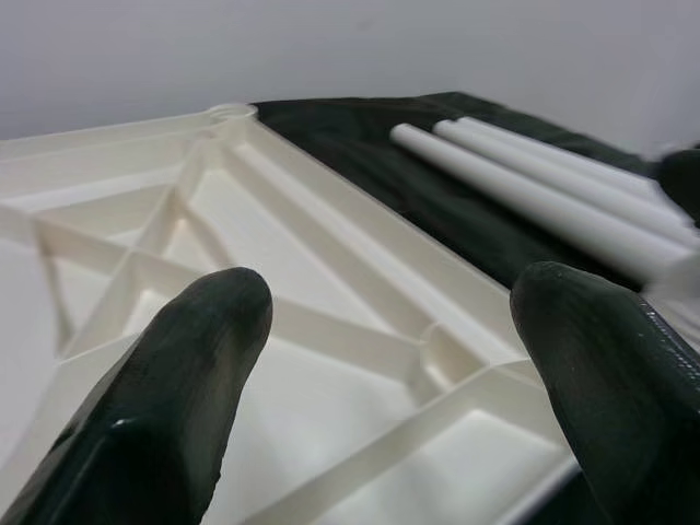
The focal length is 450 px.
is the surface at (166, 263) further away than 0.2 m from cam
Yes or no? yes
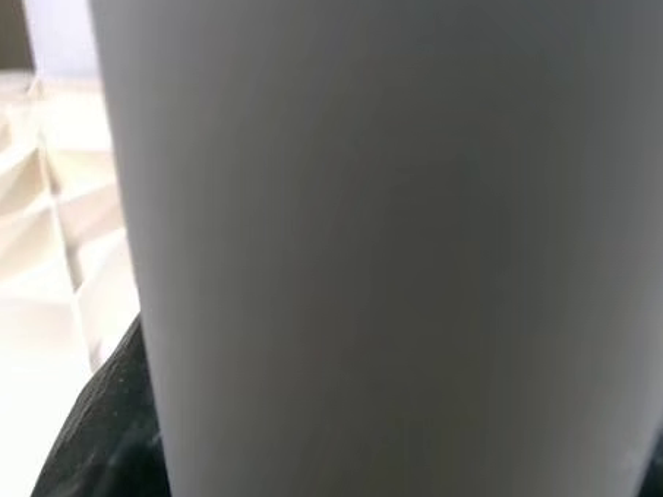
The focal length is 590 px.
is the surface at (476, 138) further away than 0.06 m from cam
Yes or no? no
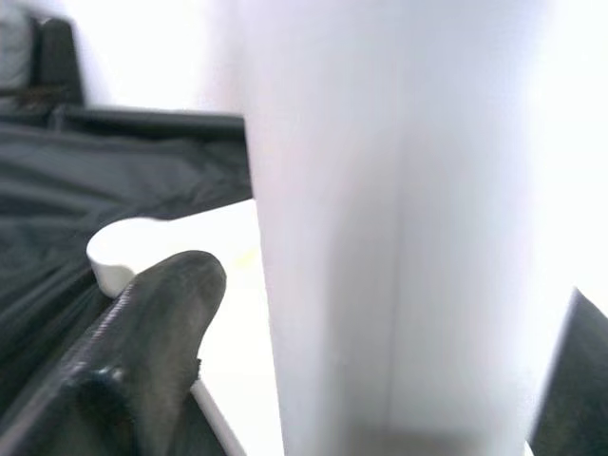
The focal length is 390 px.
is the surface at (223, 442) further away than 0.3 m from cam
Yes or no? no
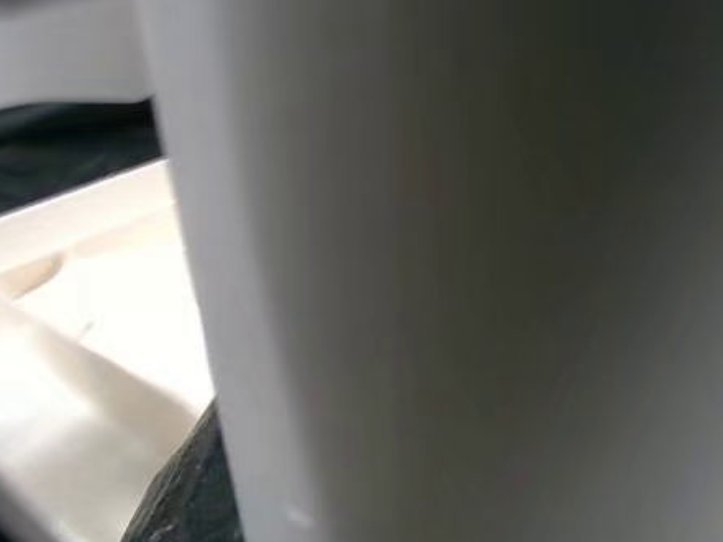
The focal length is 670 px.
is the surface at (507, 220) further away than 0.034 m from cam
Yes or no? yes
